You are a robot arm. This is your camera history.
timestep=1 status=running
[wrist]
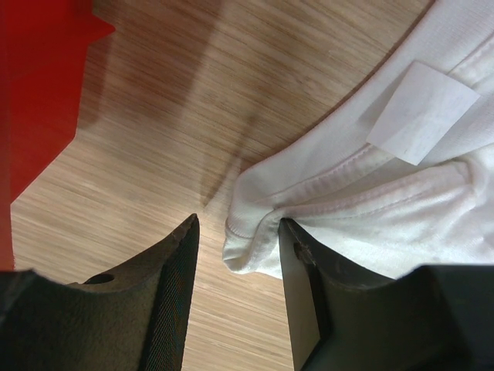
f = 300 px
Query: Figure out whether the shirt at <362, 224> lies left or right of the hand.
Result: Relative to the gripper, the shirt at <362, 224> is on the right.
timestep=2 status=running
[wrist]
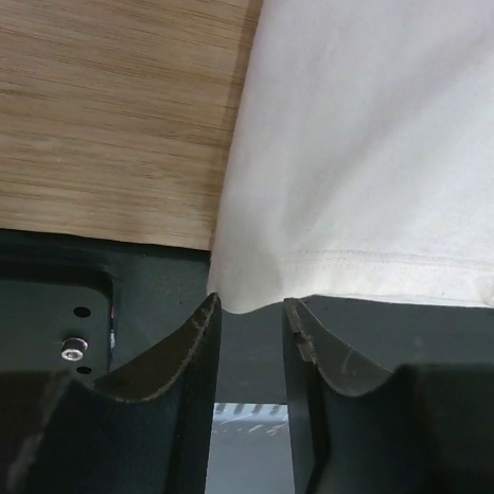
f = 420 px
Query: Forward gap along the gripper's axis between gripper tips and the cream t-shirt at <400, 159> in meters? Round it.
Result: Depth-wise, along the approach, the cream t-shirt at <400, 159> lies in front of the fingers by 0.03 m.
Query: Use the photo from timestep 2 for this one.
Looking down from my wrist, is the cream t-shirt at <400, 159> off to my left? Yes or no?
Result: No
